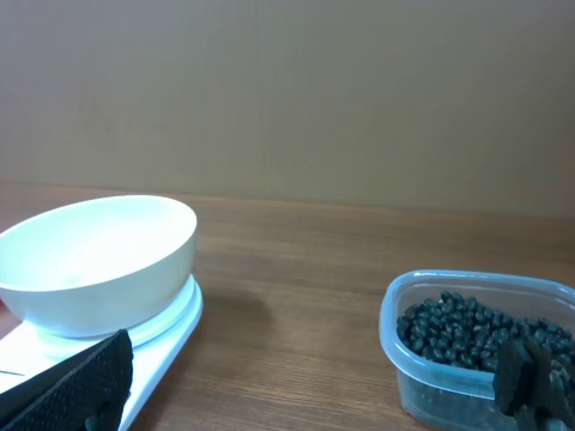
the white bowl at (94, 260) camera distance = 16 inches
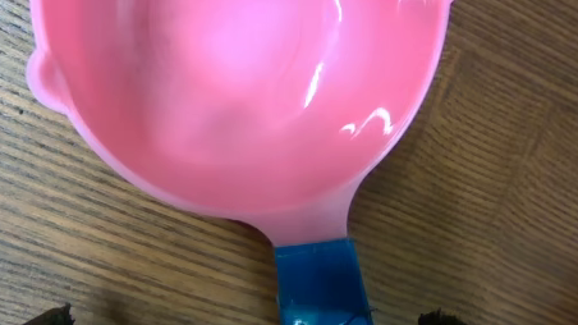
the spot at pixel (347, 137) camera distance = 4 inches
